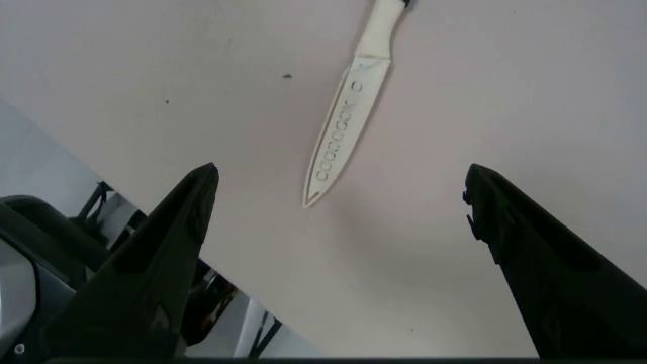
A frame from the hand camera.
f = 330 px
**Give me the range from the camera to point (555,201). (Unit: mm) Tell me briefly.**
In this image, the depth of point (555,201) is roughly 189 mm.

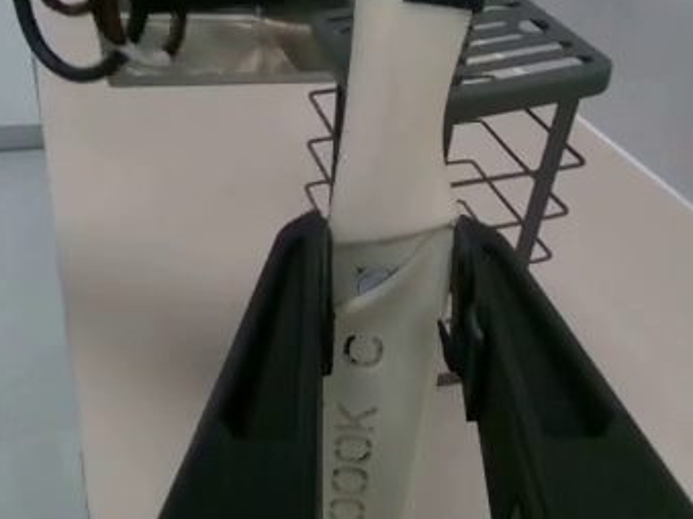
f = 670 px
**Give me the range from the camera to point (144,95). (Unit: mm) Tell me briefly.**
In this image, the depth of point (144,95) is roughly 589 mm.

